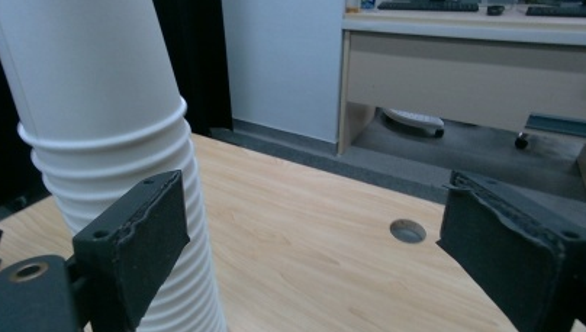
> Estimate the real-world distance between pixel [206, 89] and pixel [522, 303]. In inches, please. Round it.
65 inches
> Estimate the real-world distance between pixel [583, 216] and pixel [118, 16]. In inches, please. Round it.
70 inches
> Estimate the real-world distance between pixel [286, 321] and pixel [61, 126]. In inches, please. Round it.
11 inches
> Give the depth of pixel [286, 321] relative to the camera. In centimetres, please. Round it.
34 centimetres
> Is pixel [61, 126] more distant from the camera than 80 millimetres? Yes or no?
yes
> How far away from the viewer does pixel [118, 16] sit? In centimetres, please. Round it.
15 centimetres
